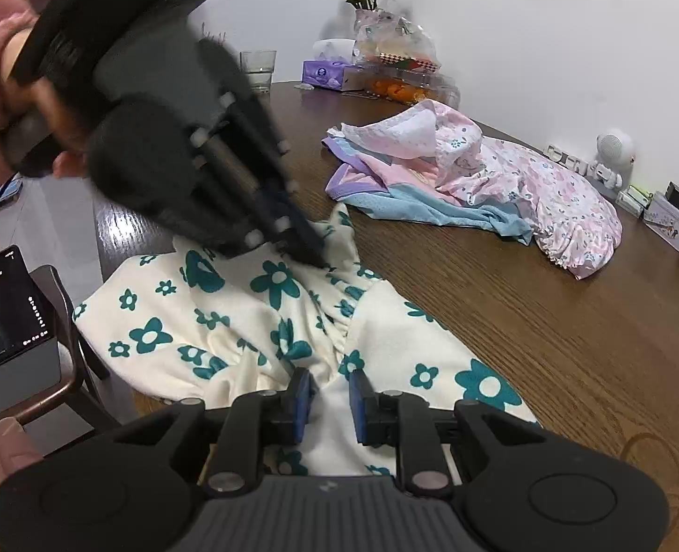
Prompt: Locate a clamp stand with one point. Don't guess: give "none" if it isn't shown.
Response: none

Prompt: Locate a cream flowered garment and estimate the distance from the camera (mm). Don't guess: give "none" if it isn't shown.
Response: <256, 315>, 143 mm

